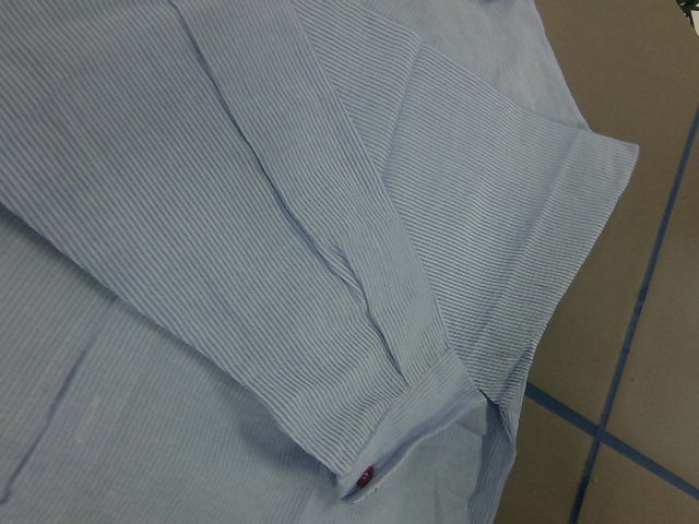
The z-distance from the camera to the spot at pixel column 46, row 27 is 217 millimeters.
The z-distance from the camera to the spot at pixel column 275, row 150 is 268 millimeters.
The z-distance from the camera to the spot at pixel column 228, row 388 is 258 millimeters.
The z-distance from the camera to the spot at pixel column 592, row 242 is 378 millimeters.
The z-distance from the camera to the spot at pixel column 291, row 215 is 276 millimeters.
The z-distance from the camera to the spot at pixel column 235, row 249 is 258 millimeters.
